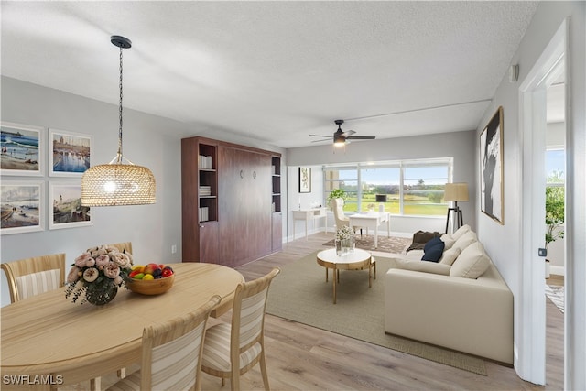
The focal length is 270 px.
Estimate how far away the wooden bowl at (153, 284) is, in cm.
177.2
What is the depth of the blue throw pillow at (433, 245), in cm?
359.4
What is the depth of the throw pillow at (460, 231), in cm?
391.4
